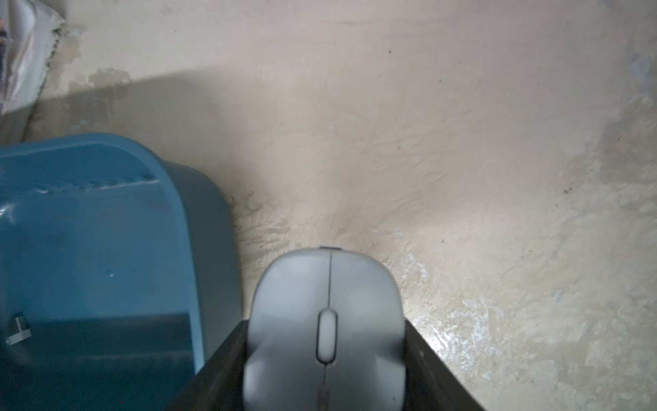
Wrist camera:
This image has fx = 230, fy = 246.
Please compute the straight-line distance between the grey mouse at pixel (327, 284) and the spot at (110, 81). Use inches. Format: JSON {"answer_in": 9.4}
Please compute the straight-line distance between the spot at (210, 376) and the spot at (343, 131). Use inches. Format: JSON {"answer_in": 5.7}
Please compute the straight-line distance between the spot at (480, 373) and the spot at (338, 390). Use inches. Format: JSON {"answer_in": 5.9}
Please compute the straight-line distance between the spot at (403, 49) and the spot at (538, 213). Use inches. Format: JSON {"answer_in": 5.4}
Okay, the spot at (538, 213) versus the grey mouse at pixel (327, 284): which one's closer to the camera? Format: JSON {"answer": "grey mouse at pixel (327, 284)"}
